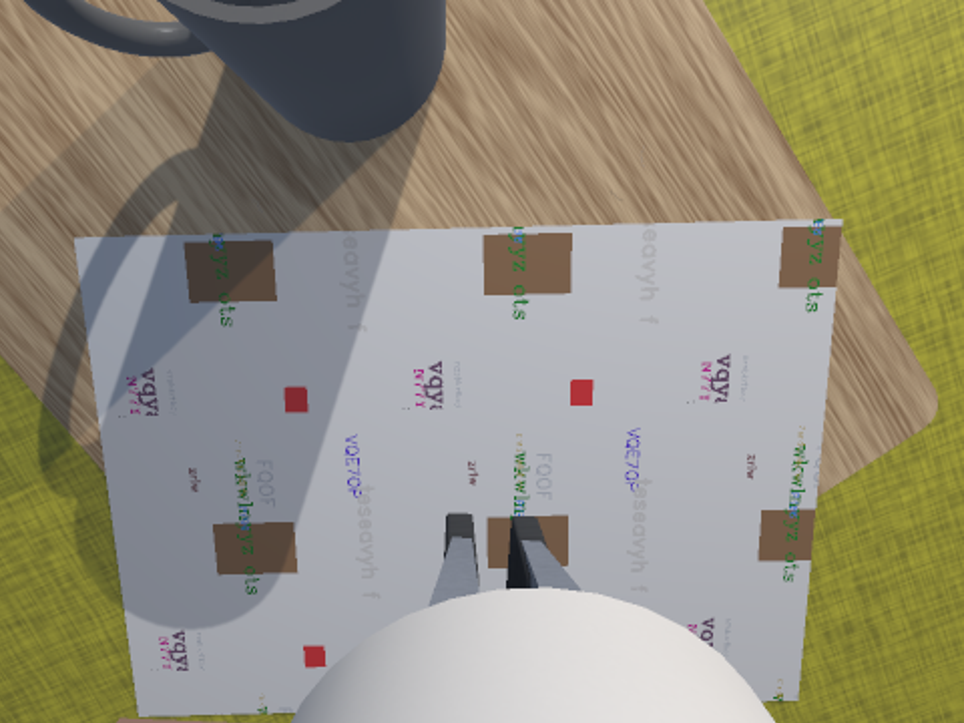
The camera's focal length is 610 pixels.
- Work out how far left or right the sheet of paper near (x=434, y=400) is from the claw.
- 1.5cm left
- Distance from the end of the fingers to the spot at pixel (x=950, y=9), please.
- 26.0cm
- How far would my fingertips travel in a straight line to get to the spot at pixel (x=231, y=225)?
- 16.5cm
